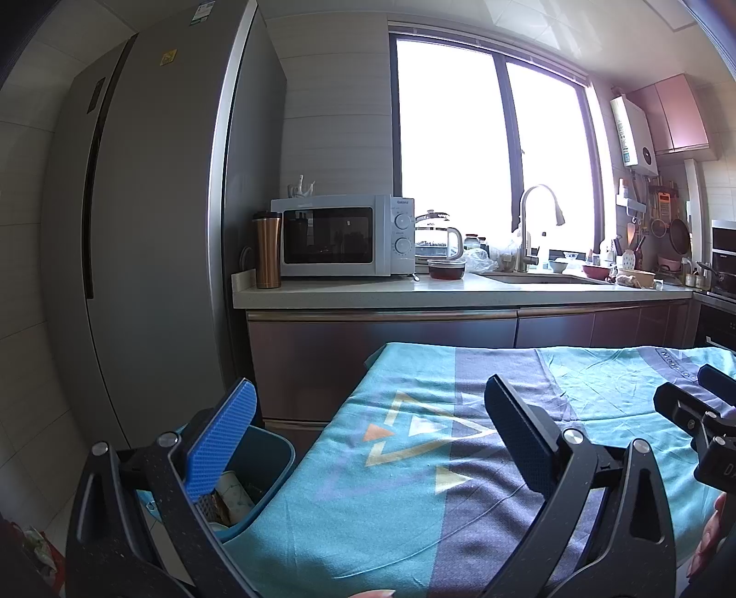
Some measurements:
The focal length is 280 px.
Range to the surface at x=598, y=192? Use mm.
approximately 1360 mm
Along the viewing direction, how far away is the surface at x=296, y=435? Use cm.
approximately 73.7 cm
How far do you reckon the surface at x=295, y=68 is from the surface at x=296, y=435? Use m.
approximately 1.579 m
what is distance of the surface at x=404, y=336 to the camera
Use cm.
approximately 69.8 cm
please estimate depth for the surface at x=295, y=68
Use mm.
approximately 1025 mm
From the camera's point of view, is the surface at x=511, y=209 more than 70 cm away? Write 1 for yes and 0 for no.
1
